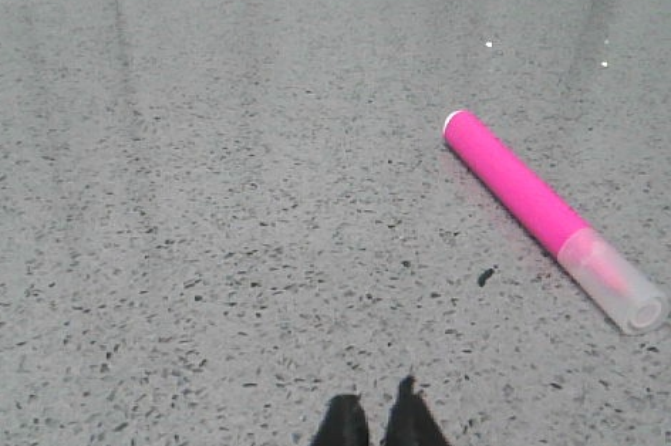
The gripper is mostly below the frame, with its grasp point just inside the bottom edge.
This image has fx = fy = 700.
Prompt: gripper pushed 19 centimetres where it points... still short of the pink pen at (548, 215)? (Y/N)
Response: N.

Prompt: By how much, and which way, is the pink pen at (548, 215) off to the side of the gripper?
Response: 5.9 centimetres to the right.

